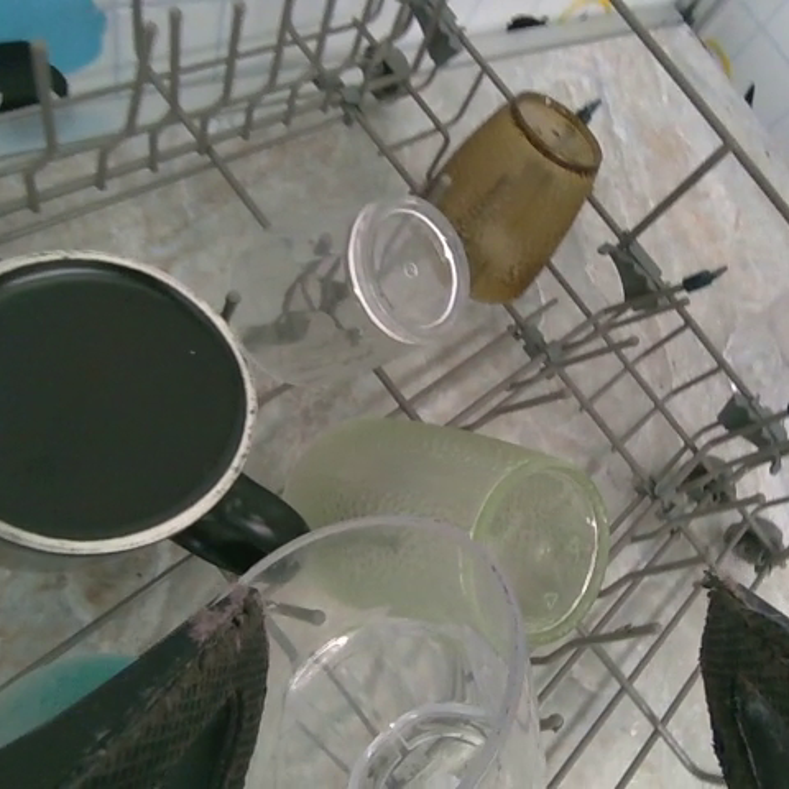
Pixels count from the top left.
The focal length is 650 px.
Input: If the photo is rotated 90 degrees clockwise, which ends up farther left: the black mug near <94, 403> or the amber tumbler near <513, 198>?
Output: The black mug.
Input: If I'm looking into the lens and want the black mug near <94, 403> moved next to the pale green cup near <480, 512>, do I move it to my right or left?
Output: Left.
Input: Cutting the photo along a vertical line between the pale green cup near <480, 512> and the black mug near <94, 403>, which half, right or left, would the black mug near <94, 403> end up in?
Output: Left.
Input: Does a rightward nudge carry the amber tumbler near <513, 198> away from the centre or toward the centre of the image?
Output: Away from the centre.
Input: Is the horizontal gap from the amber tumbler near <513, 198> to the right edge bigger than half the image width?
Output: No.
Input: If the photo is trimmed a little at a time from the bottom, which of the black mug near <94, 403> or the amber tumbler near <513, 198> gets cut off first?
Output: The black mug.
